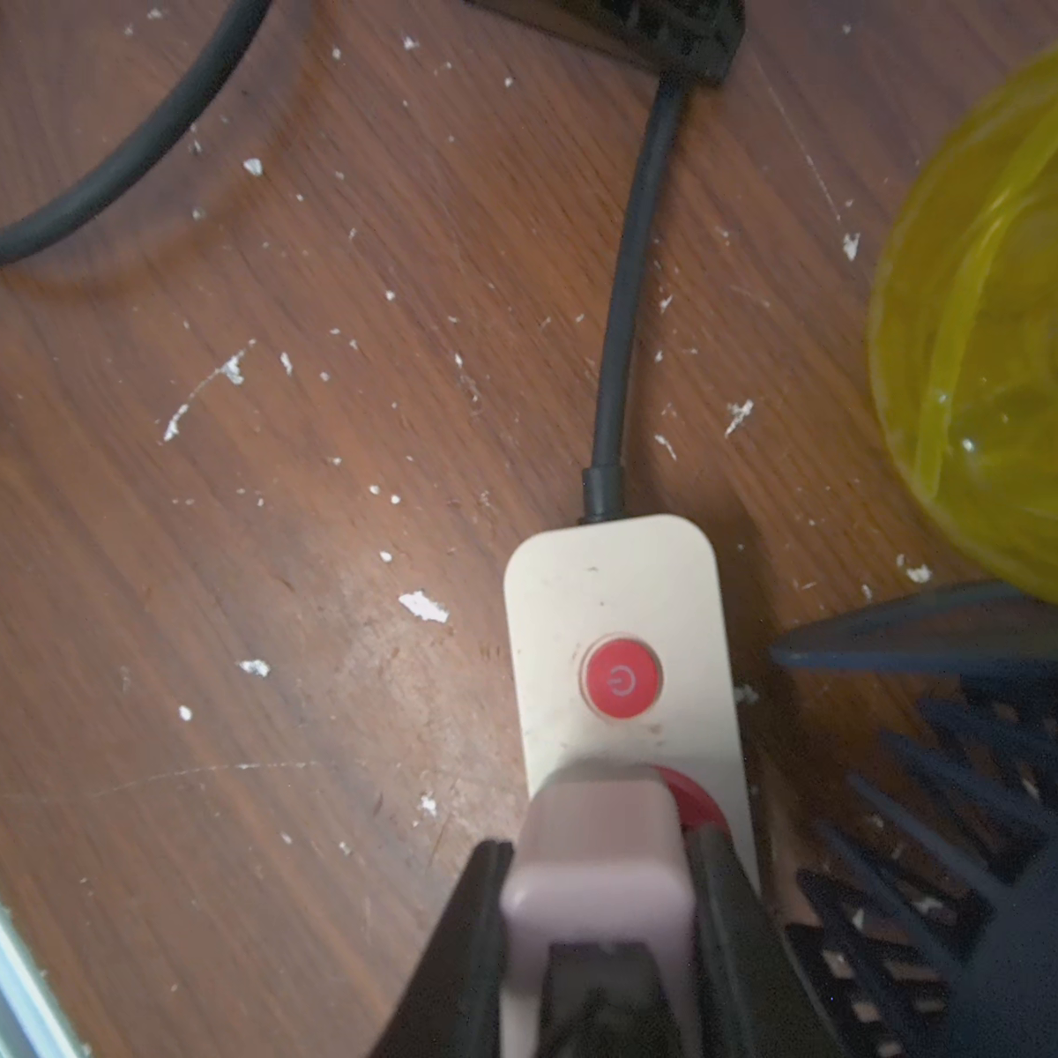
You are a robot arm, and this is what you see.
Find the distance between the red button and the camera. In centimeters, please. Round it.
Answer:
11cm.
